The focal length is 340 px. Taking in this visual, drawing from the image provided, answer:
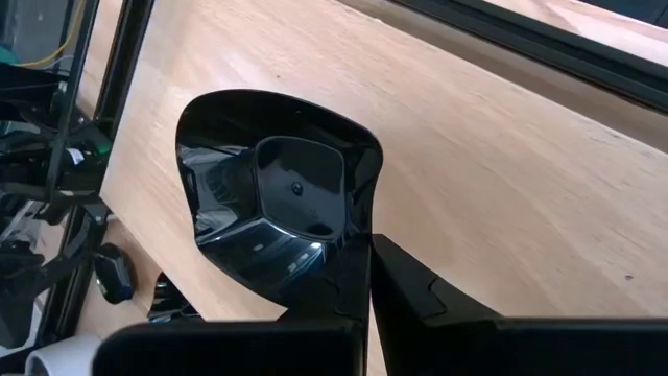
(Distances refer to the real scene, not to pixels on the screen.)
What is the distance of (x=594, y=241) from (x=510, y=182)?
1.25 inches

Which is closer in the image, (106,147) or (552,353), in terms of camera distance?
(552,353)

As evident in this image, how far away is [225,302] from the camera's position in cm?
19.7

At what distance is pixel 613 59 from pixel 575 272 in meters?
0.167

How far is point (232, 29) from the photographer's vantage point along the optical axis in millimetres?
182

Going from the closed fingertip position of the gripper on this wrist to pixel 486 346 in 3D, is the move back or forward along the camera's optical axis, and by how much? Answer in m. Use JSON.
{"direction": "back", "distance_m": 0.072}

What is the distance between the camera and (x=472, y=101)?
126mm

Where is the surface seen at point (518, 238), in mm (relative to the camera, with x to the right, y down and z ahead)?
(64, 18, 121)

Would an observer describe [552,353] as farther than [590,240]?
No

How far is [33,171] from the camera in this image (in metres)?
0.410

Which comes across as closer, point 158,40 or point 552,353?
point 552,353

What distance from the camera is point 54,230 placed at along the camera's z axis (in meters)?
0.606

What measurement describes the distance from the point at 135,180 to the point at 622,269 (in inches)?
10.59

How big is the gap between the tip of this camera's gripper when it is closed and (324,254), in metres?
0.023

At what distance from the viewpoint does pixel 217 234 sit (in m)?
0.140

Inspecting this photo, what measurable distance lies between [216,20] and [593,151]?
0.189 m

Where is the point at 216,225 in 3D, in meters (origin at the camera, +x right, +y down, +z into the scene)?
(-0.051, 0.015, 0.140)

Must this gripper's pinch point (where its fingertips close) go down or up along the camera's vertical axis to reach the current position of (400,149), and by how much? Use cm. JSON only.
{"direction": "up", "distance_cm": 3.4}

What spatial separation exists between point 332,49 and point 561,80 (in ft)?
0.540

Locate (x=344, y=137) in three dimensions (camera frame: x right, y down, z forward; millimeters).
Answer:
(2, -17, 115)

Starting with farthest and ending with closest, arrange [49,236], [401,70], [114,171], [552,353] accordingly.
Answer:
[49,236], [114,171], [401,70], [552,353]

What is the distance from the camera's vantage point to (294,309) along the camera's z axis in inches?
2.41

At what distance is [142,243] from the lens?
237 mm

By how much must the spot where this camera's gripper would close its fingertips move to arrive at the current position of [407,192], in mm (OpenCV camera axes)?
(17, -17, 31)

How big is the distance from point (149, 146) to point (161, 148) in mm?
13

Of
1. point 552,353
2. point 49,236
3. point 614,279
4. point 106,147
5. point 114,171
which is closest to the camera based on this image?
point 552,353

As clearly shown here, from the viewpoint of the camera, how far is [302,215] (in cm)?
12.7
